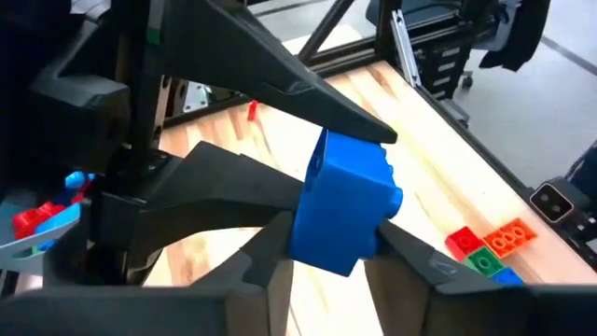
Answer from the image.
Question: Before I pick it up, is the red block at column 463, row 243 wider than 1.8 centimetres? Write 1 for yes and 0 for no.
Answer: 1

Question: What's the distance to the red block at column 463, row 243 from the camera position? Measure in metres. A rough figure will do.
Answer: 0.39

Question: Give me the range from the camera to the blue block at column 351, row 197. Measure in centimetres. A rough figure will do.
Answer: 8

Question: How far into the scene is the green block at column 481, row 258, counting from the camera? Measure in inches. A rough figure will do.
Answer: 15

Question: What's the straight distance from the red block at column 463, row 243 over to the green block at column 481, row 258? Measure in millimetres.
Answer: 27

